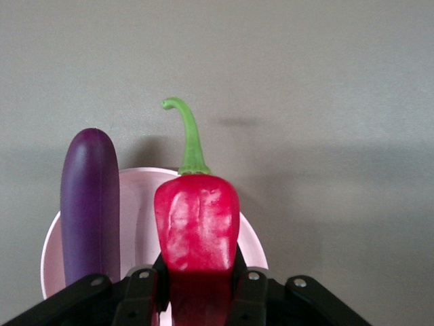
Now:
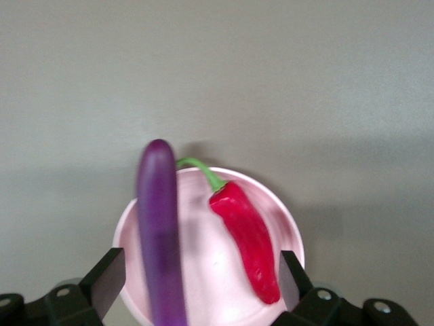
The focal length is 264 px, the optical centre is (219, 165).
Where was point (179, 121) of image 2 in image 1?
[135, 110]
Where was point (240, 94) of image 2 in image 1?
[211, 81]
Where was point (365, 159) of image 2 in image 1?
[356, 174]
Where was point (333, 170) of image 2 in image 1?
[316, 185]
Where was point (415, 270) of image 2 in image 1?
[404, 313]
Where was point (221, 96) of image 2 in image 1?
[188, 83]
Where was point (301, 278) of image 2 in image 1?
on the gripper
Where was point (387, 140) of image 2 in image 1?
[385, 153]
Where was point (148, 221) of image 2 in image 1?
[72, 231]
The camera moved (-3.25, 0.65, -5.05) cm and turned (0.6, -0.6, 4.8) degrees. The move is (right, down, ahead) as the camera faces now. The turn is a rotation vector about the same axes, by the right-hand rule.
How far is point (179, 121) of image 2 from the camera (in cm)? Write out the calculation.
Match in image 1: (135, 110)
Lens distortion: small
Corrected for the turn = (135, 110) rotated by (-0.6, 0.6, -4.8) degrees = (134, 120)
Disparity in x = 134 − 179 = -45 px
Pixels from centre = 134 − 219 = -85 px
Depth = (focal length × move right − pixels from centre × move ahead) / disparity = (264 × (-3.25) − (-85) × (-5.05)) / (-45) = (-858 − 429.25) / (-45) = -1287.25 / (-45) = 28.6 cm
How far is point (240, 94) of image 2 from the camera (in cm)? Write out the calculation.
Match in image 1: (211, 81)
Lens distortion: small
Corrected for the turn = (211, 81) rotated by (-0.6, 0.6, -4.8) degrees = (207, 85)
Disparity in x = 207 − 240 = -33 px
Pixels from centre = 207 − 219 = -12 px
Depth = (focal length × move right − pixels from centre × move ahead) / disparity = (264 × (-3.25) − (-12) × (-5.05)) / (-33) = (-858 − 60.6) / (-33) = -918.6 / (-33) = 27.8 cm
